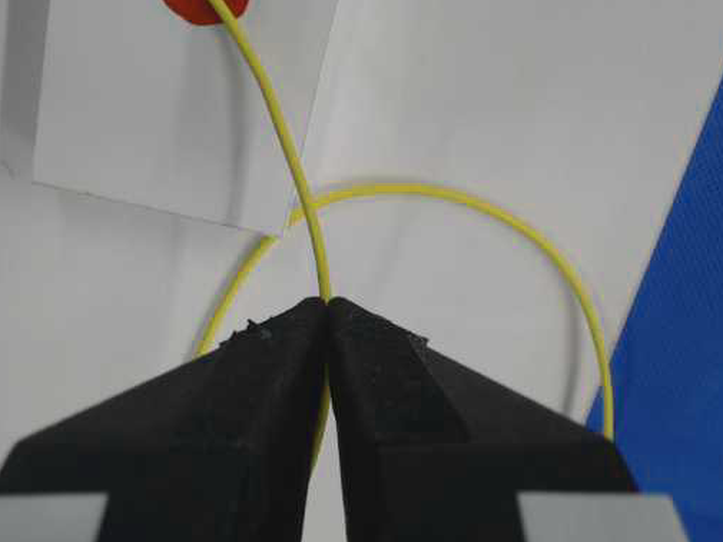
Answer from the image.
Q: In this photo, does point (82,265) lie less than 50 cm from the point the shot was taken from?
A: yes
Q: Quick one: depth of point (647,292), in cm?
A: about 23.5 cm
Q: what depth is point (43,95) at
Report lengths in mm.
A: about 181 mm
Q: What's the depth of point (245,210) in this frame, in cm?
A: about 19.4 cm
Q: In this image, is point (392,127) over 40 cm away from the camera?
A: no
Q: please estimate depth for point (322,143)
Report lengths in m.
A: about 0.206 m
